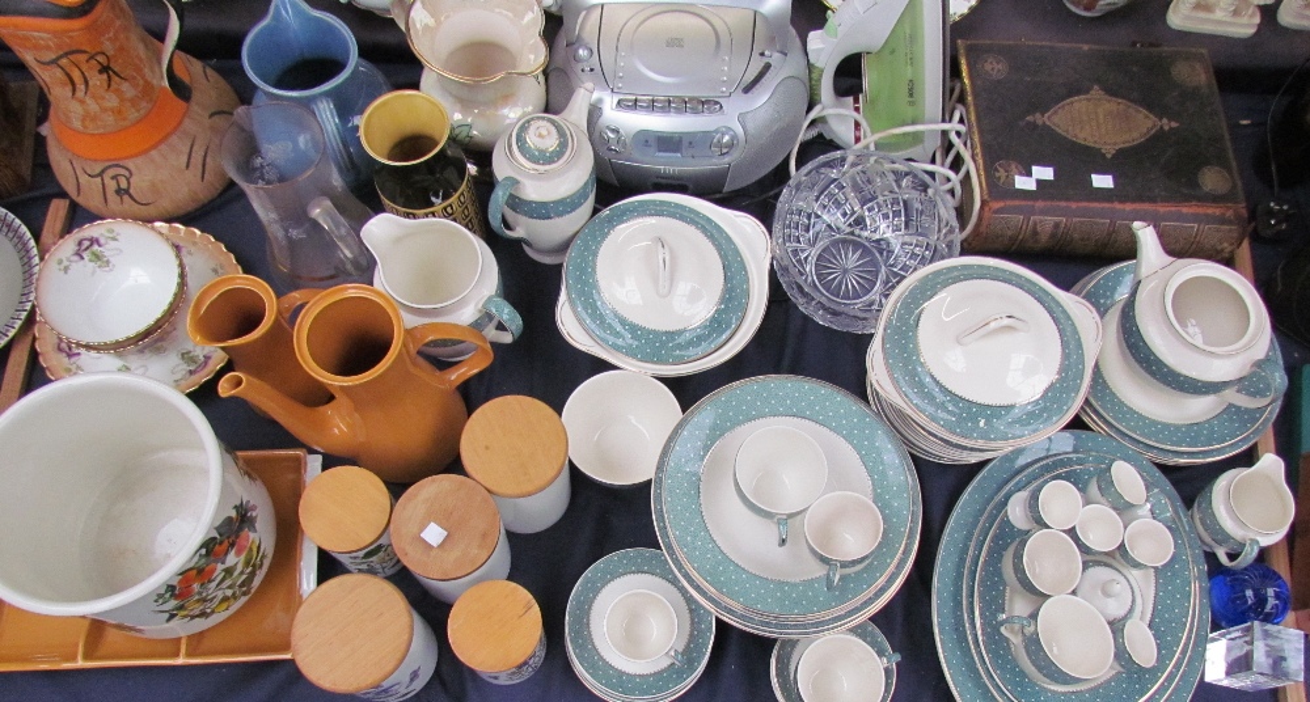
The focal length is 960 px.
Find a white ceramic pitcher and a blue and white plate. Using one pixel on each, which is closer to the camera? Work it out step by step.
White ceramic pitcher: pixel (440, 279), depth ≈ 99.7 cm
Blue and white plate: pixel (759, 588), depth ≈ 83.4 cm
Compare the depths: 83.4 < 99.7
Closer to the camera: blue and white plate
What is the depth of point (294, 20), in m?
0.993
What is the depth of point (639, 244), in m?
0.974
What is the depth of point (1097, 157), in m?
1.085
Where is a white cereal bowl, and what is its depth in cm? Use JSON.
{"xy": [110, 284], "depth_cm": 100.9}
